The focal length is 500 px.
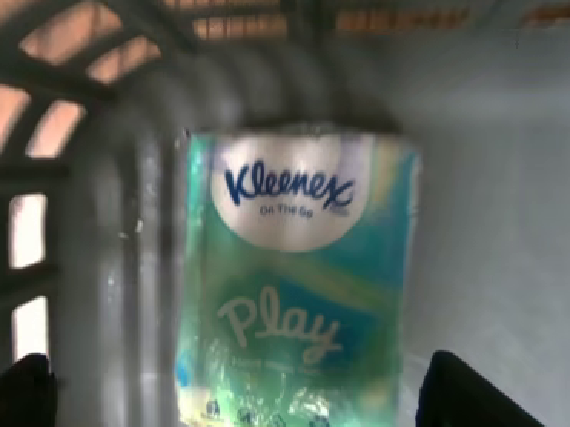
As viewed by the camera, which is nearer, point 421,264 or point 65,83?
point 65,83

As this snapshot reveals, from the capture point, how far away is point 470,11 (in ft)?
0.345

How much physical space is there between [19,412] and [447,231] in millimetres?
109

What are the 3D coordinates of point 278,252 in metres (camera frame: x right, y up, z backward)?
(-0.002, -0.009, -0.114)

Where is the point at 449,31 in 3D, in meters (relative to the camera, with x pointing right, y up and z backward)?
(0.038, 0.043, -0.124)

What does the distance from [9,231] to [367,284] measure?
0.087m

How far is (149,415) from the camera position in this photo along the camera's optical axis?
0.508ft

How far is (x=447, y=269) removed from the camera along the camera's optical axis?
13.9cm

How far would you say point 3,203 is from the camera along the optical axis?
11.1cm

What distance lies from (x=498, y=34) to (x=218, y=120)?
0.071 meters

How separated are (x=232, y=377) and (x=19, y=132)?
75 millimetres

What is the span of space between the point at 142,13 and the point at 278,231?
0.054m

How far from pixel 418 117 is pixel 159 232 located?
78mm

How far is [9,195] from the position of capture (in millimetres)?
112

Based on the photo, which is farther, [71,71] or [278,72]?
[278,72]

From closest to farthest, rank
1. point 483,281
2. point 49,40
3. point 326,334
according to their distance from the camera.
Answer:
point 49,40
point 326,334
point 483,281

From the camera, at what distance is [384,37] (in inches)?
4.97

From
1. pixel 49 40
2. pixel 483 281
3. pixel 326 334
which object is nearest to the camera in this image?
pixel 49 40

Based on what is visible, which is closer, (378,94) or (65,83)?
(65,83)

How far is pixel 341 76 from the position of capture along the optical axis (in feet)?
0.429

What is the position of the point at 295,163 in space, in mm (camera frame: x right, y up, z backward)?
(2, 11, -114)

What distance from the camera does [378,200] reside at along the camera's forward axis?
11.3 centimetres

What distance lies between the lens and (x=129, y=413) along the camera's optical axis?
155 millimetres
